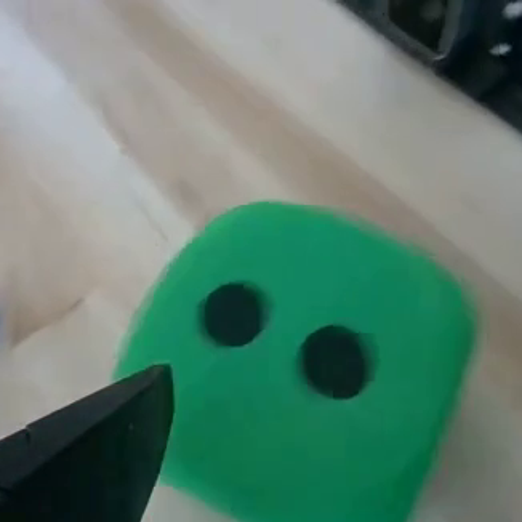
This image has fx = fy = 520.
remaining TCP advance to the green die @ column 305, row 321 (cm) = 1.3
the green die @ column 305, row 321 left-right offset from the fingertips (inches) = left by 0.5
